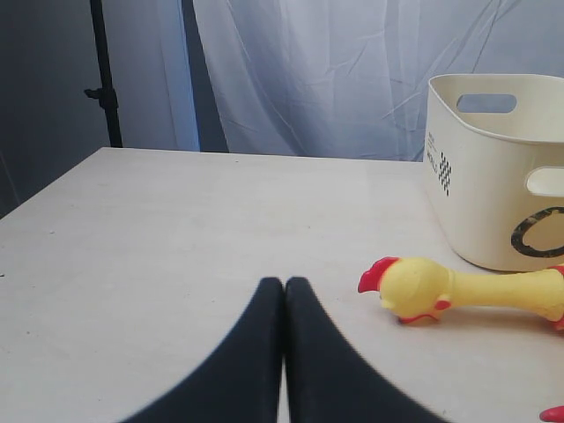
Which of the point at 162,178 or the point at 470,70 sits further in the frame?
the point at 470,70

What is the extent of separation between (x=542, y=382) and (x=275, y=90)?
2.305ft

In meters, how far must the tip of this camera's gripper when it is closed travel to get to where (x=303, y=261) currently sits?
0.344

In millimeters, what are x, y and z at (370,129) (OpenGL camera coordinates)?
(174, 122, -846)

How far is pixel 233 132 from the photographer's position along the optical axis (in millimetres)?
1025

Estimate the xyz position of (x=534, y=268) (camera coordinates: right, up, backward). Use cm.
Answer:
(24.5, -7.4, -42.3)

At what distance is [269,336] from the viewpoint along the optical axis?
8.6 centimetres

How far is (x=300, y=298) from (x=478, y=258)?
0.388 metres

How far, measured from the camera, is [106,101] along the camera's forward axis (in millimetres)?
813

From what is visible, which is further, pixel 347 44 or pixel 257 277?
pixel 347 44

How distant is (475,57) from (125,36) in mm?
760

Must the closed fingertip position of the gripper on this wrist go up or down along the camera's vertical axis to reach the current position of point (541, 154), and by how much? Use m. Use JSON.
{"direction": "up", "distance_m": 0.063}

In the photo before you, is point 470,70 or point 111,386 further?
point 470,70

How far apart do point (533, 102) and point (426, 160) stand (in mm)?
166

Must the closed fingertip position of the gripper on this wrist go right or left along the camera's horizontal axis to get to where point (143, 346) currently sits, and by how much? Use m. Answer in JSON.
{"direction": "left", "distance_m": 0.116}

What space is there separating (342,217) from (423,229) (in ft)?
0.314

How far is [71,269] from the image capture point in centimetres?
45.6

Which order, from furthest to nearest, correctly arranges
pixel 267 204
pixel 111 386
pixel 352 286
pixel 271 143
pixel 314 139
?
pixel 271 143 → pixel 314 139 → pixel 267 204 → pixel 352 286 → pixel 111 386

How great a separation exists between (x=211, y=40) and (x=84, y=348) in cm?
69.9

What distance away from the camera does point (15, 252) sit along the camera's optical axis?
0.484 meters

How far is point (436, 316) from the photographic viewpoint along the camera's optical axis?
0.376m

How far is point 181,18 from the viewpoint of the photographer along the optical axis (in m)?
0.935

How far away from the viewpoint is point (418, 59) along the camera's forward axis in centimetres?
76.4

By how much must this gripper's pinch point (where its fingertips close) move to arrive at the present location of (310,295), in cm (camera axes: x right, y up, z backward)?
(0.5, 0.7, 1.6)

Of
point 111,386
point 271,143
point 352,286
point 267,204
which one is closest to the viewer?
point 111,386

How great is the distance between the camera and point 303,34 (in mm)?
792

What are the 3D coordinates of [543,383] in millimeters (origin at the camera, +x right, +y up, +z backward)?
(195, -143, -325)
